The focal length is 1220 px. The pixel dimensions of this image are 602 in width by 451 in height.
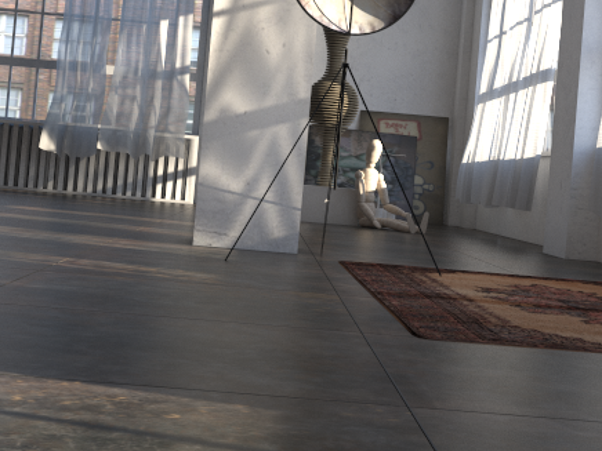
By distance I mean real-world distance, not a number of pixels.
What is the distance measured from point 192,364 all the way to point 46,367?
331 millimetres

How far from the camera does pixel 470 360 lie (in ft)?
10.0

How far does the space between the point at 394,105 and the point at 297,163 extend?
9.08 metres

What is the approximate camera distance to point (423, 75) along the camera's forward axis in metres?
15.7

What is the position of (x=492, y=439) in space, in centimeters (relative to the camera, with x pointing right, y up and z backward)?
(32, -36, -210)

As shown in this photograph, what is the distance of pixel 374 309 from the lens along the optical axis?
13.5 ft

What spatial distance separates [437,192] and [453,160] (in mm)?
478

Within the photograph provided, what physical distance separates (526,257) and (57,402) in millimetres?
6936

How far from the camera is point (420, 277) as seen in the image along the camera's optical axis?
566 centimetres

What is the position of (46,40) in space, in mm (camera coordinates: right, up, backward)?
(-3271, 2374, -15562)

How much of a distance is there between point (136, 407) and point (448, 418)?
569 mm

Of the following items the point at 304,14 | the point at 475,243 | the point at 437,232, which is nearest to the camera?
the point at 304,14

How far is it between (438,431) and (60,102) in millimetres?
13526

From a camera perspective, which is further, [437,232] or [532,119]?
[437,232]

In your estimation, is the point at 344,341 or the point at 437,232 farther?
the point at 437,232

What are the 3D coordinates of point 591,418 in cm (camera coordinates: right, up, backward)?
(56, -37, -238)

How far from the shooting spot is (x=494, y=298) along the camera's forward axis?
4.89m

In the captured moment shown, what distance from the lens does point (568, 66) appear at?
931 cm

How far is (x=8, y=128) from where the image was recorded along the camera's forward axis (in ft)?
50.3

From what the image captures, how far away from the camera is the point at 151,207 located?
41.5 ft

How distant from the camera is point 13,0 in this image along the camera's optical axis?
15526mm

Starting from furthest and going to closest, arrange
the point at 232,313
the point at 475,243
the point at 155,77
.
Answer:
the point at 155,77 > the point at 475,243 > the point at 232,313

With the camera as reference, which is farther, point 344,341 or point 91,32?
point 91,32
